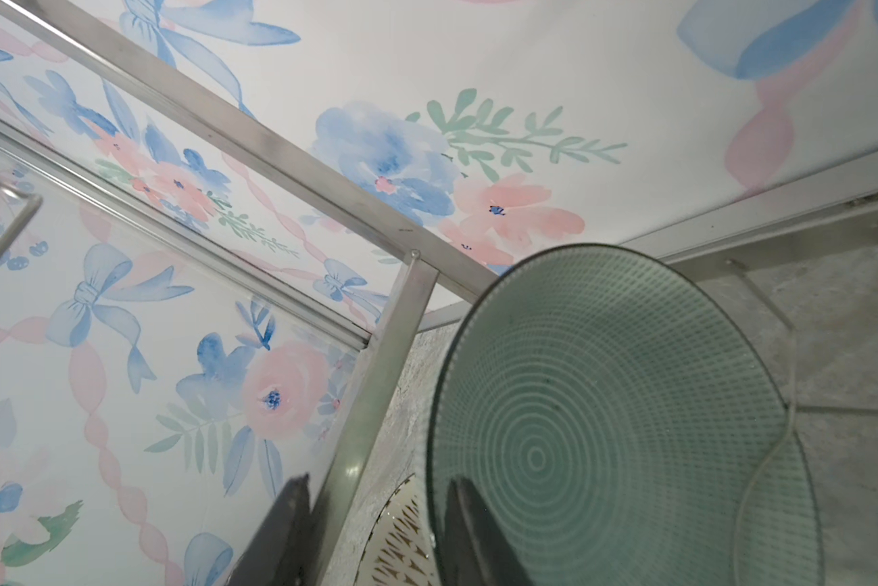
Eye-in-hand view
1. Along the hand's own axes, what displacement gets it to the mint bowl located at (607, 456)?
Right: 2.8 inches, down: 1.1 inches and forward: 1.3 inches.
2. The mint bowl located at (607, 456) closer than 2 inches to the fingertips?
No.
